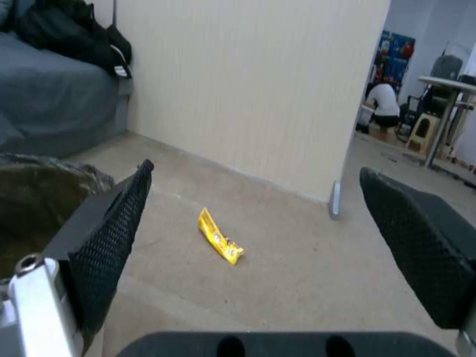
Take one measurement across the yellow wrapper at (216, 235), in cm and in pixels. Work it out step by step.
Physical size ≈ 18.2 cm
Edges: (199, 216), (238, 259)
Apparent size = sqrt((238 - 199)^2 + (259 - 216)^2) = 58 px
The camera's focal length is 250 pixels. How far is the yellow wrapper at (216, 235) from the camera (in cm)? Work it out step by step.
Depth = focal length * physical size / apparent size = 250 * 18.2 / 58 = 78.4 cm
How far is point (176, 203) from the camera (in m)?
0.96
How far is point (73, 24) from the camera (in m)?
1.12
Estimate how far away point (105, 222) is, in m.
0.08
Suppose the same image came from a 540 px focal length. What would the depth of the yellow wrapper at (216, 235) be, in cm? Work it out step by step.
Depth = focal length * physical size / apparent size = 540 * 18.2 / 58 = 169.4 cm
